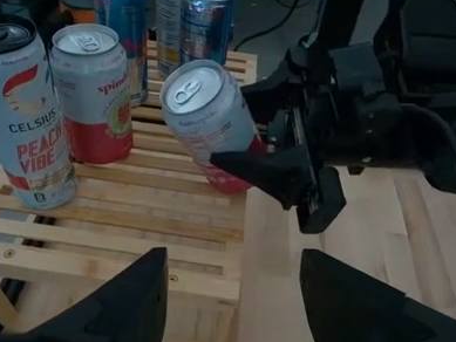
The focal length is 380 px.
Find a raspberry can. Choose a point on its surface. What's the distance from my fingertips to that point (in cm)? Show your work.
Where the fingertips would meet: at (243, 270), depth ≈ 11.0 cm
Raspberry can: at (87, 54), depth ≈ 31.1 cm
Forward = object depth - fingertip depth = 31.1 - 11.0 = 20.1 cm
Right of the fingertips ≈ -11.0 cm
Down from the fingertips ≈ -14.2 cm
Straight-line distance = sqrt(forward^2 + right^2 + down^2) = sqrt(20.1^2 + (-11.0)^2 + (-14.2)^2) = 27.0 cm
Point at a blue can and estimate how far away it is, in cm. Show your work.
Position in the image: (197, 48)
Opposite edges: (182, 26), (232, 27)
Size in the image = sqrt((232 - 182)^2 + (27 - 26)^2) = 50 px
True size ≈ 5.1 cm
Depth = focal length * true size / size in the image = 380 * 5.1 / 50 = 38.8 cm
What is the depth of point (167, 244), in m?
0.336
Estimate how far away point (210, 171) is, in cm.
33.4
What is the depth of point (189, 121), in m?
0.275
